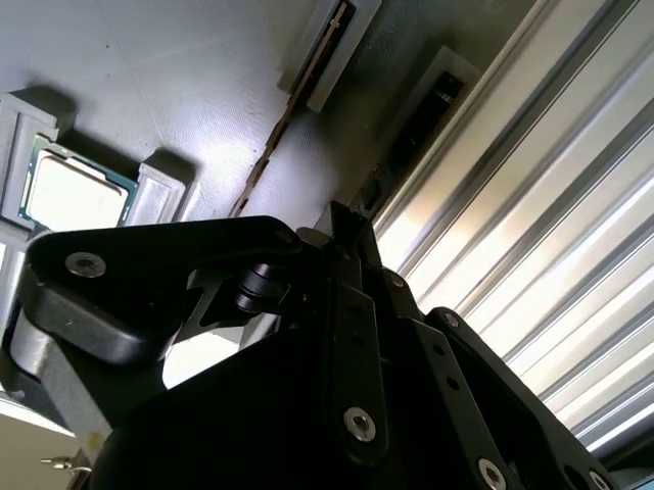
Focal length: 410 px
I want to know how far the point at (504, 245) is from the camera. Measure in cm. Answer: ~18.0 cm
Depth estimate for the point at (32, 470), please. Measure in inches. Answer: ~17.1 in
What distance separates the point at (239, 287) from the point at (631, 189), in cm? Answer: ~16.5 cm
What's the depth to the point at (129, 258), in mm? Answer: ~79 mm
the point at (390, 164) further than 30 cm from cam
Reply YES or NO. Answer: NO
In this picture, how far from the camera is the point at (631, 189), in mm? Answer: ~167 mm
